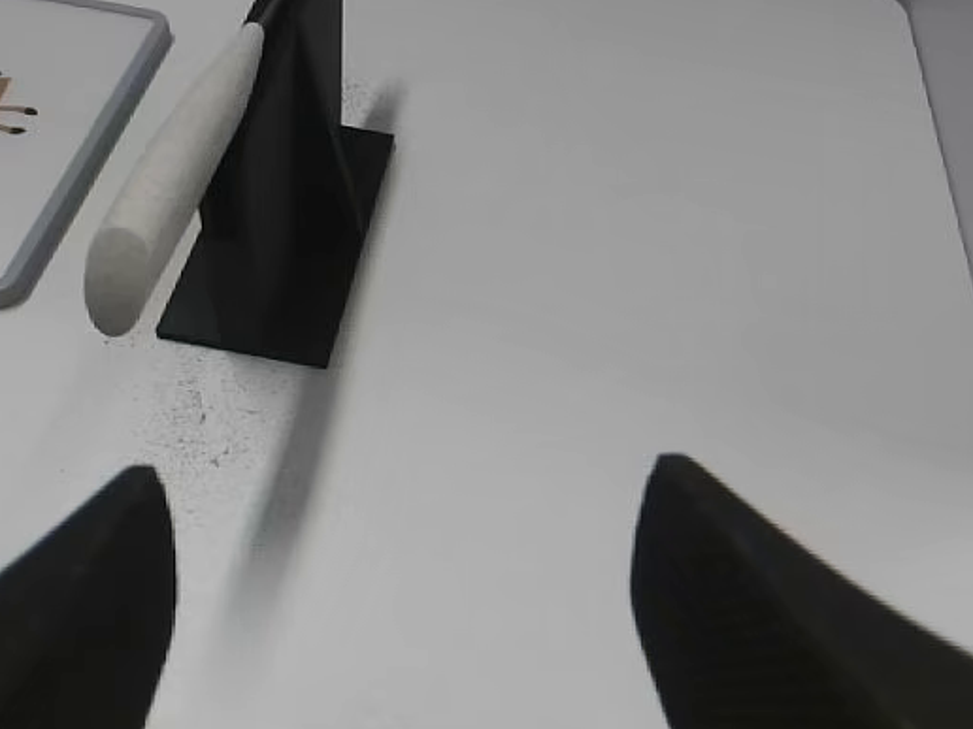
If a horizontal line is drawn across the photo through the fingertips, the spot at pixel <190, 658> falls below it.
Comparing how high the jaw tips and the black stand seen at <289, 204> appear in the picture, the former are lower.
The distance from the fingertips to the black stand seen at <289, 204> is 30.5 cm.
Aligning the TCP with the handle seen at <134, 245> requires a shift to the left.
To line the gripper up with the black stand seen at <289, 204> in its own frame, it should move 4.8 cm left and 4.0 cm down.
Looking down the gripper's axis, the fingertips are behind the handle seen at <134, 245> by 14.9 cm.
